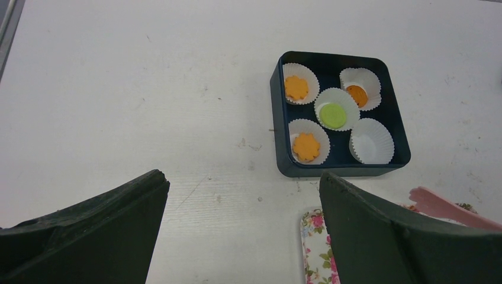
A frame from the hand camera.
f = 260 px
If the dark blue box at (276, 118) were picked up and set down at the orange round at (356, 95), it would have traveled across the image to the right.
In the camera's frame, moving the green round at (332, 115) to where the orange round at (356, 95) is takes 4.9cm to the right, 3.7cm up and 2.2cm forward.
